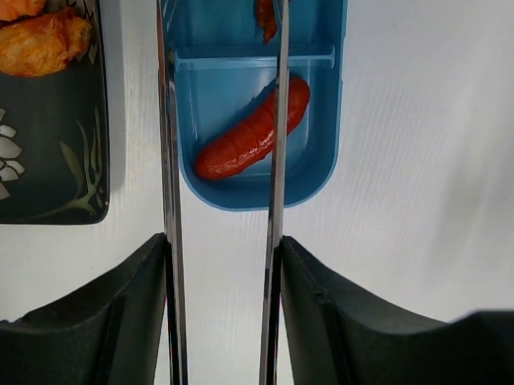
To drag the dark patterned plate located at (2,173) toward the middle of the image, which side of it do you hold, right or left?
Right
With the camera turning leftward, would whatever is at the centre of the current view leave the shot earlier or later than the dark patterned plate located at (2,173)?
Earlier
